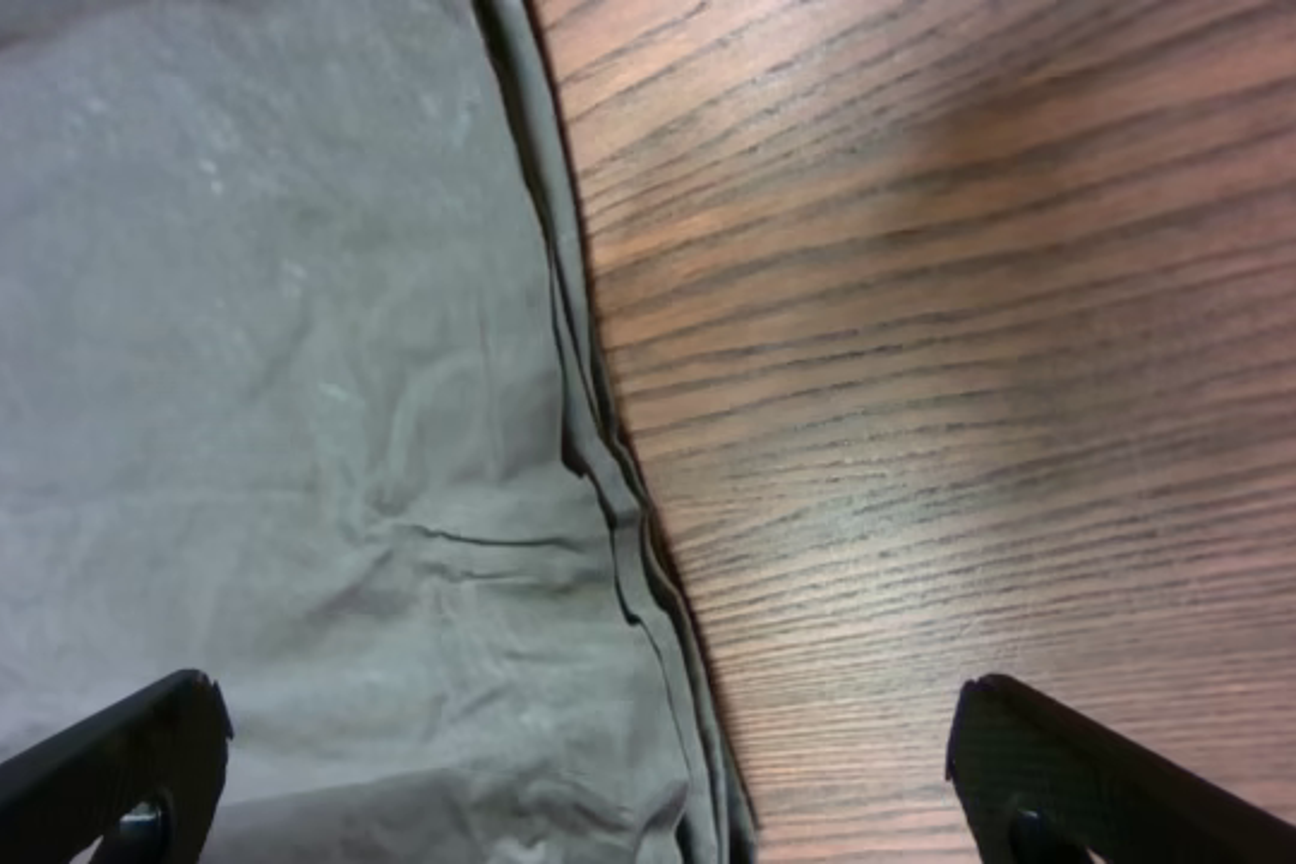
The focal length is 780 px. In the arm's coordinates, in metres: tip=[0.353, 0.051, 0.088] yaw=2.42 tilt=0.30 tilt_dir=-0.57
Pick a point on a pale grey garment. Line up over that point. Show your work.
Pale grey garment: pixel (224, 447)
Where the gripper would land: (717, 398)
Gap right in the picture ≈ -0.147 m
Gap up in the picture ≈ -0.039 m
Picture right, in the arm's axes = (cos(yaw), sin(yaw)) = (cos(2.42), sin(2.42)) = (-0.751, 0.661)
Picture up, in the arm's axes = (-sin(yaw), cos(yaw)) = (-0.661, -0.751)
Move = gap right × picture right + gap up × picture up = -0.147 × (-0.751, 0.661) + (-0.039) × (-0.661, -0.751) = (0.136, -0.068) m
Target = tip + move = (0.353, 0.051) + (0.136, -0.068) = (0.489, -0.017) m
Distance to move = √(0.136² + (-0.068)²) = 0.152 m
Lined up before moving (within 0.02 m)? 0.152 ≥ 0.02, so no
